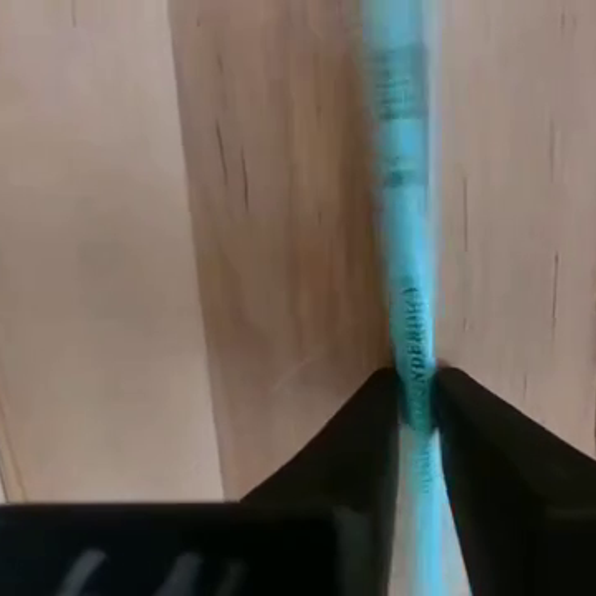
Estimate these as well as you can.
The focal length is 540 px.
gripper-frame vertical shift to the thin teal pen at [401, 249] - 2.9 cm up
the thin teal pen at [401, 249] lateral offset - 0.5 cm left
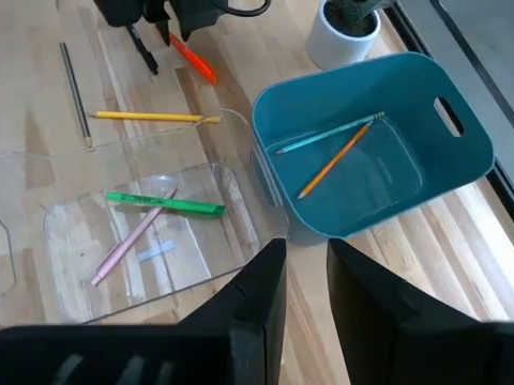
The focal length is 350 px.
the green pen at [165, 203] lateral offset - 14.9 cm left
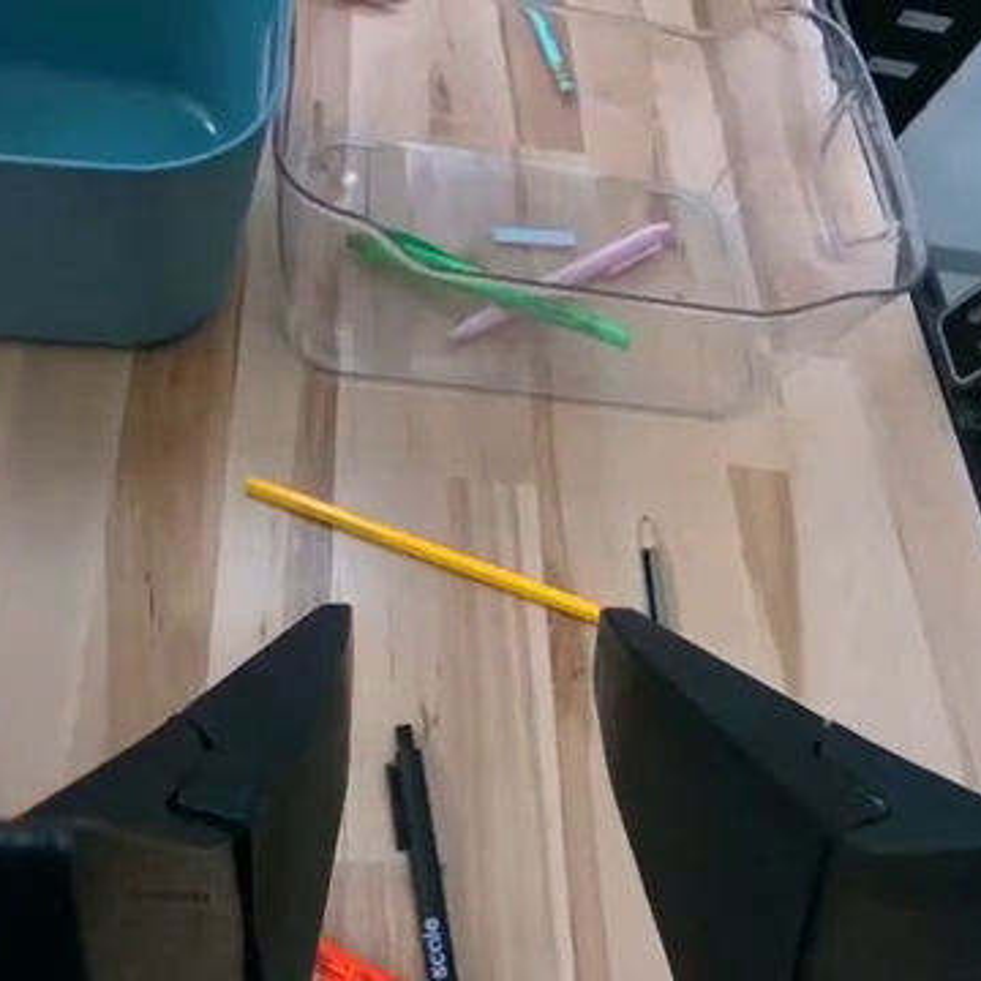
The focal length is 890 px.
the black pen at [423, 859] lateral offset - 0.6 cm left
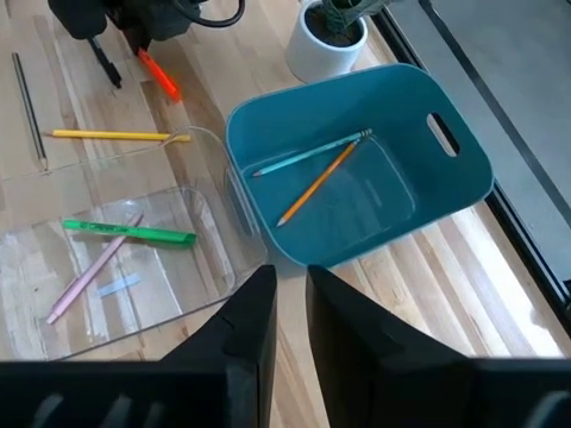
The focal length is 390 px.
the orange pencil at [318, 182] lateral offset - 6.5 cm right
